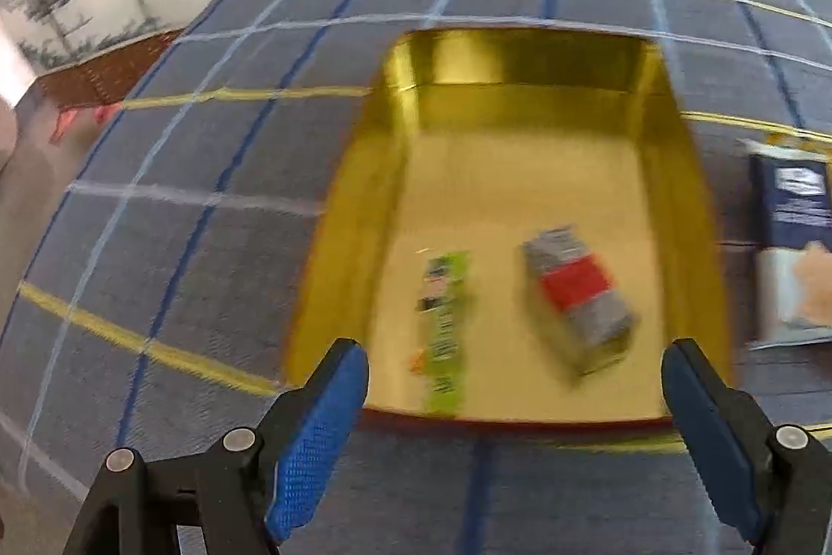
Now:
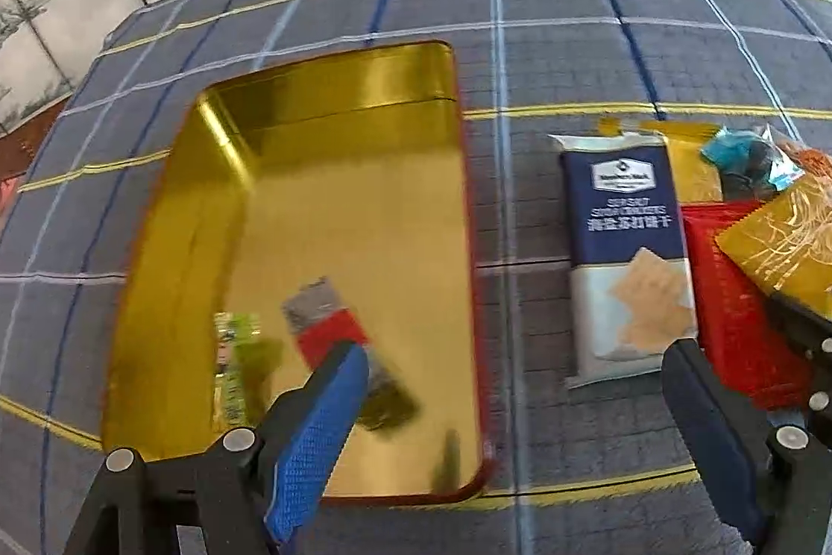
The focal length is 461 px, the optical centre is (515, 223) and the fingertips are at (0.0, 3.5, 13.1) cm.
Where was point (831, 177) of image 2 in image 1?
out of view
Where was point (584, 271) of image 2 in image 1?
[771, 253]
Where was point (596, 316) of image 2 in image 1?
[781, 290]
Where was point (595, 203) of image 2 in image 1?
[778, 199]
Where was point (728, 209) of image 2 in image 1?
out of view
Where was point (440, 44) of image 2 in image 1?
[648, 42]
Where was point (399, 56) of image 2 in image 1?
[616, 44]
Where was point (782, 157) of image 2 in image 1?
out of view
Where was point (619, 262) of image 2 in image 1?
[797, 249]
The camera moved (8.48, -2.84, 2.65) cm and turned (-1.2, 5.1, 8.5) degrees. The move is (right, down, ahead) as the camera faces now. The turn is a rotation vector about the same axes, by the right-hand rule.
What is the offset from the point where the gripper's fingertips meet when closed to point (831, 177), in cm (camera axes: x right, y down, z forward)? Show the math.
Match in image 1: out of view, so can't triangulate
Estimated depth ≈ 22.6 cm
Right of the camera ≈ 18.8 cm
Down from the camera ≈ -2.7 cm
From the fingertips = (right, down, depth) - fingertips = (18.8, -2.7, 22.6) - (0.0, 3.5, 13.1) = (18.8, -6.2, 9.5) cm
Is that point where the fingertips would close? no
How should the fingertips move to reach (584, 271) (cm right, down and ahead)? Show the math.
Match in image 1: (771, 253)
Lens distortion: too large to triangulate
Estimated depth ≈ 19.4 cm
Right of the camera = (x - centre x) * depth / focal length = (584 - 515) * 19.4 / 461 = 2.9 cm
Down from the camera = (y - centre y) * depth / focal length = (271 - 223) * 19.4 / 461 = 2.0 cm
From the fingertips = (right, down, depth) - fingertips = (2.9, 2.0, 19.4) - (0.0, 3.5, 13.1) = (2.9, -1.5, 6.3) cm
Is that point where the fingertips would close? no
